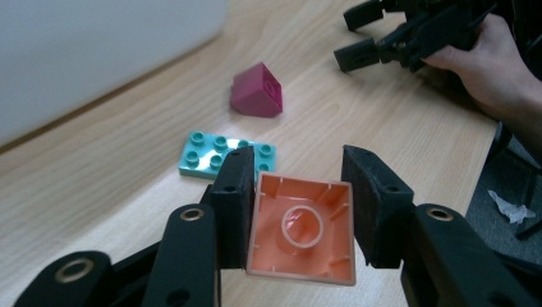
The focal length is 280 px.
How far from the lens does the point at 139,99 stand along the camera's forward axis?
0.713 feet

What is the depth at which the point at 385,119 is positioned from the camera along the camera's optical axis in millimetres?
257

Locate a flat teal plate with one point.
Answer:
[225, 154]

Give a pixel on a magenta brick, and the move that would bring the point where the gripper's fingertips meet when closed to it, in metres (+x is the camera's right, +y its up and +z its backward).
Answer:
[256, 91], offset (-0.021, 0.054, -0.094)

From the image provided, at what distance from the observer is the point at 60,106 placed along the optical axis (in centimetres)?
17.9

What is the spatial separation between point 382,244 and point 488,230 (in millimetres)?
1188

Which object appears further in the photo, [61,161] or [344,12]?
[344,12]

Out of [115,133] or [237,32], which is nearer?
[115,133]

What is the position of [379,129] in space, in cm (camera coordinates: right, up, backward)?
(9.7, 2.2, -24.9)

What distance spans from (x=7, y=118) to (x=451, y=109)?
363 millimetres

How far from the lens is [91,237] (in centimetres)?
15.8

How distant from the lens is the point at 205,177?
189 mm

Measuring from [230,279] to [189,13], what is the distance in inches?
7.64

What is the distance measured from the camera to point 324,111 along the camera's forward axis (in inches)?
9.76

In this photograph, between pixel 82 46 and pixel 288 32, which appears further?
pixel 288 32

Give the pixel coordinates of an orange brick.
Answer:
(302, 229)

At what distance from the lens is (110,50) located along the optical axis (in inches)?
7.15

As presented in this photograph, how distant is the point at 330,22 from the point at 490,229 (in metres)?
1.041

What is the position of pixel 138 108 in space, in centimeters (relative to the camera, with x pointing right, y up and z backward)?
(-10.2, 3.5, -21.3)

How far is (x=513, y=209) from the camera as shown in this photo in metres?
1.036
